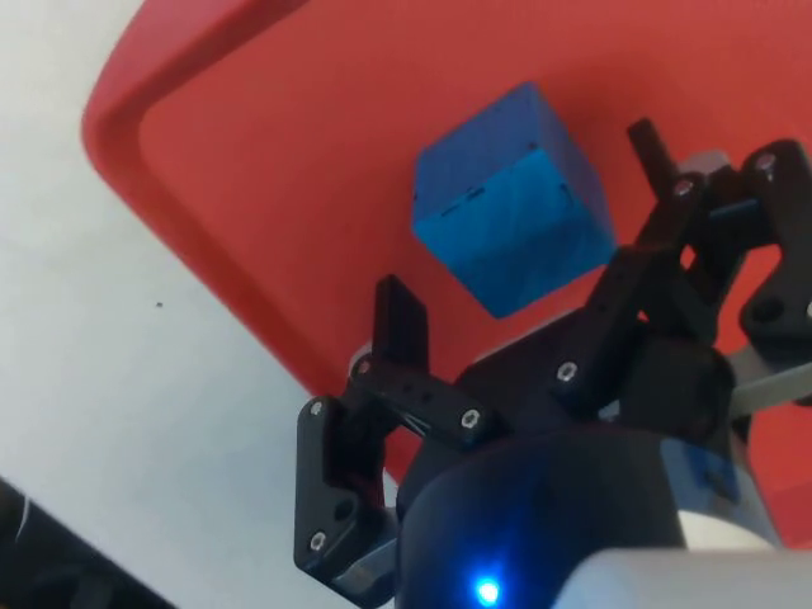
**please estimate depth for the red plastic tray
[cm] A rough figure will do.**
29 cm.

